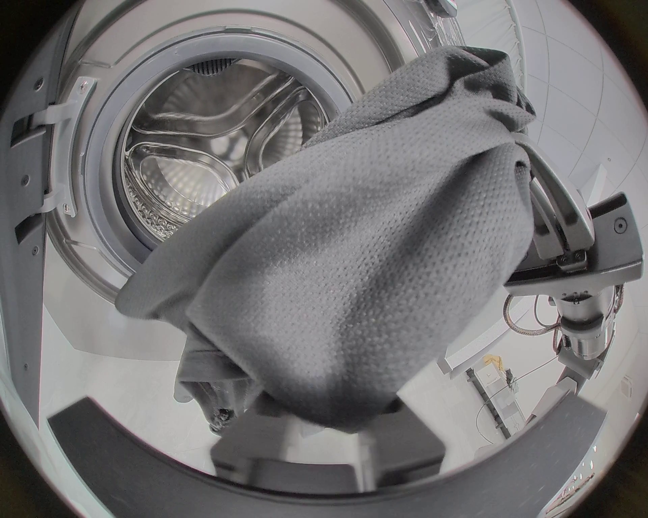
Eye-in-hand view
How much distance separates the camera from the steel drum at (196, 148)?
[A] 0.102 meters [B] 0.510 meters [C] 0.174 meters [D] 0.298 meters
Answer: D
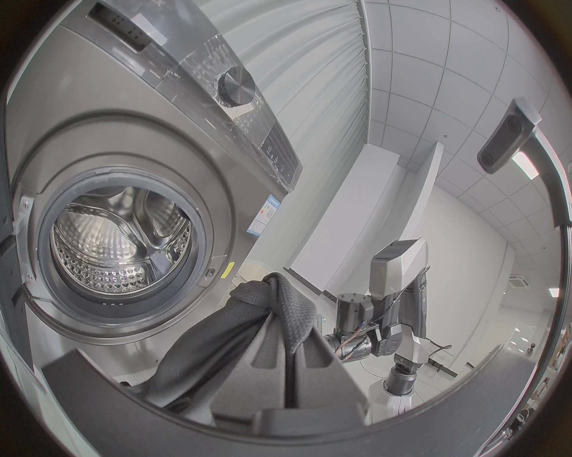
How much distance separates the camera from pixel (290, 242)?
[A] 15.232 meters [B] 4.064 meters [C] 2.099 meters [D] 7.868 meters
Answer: C
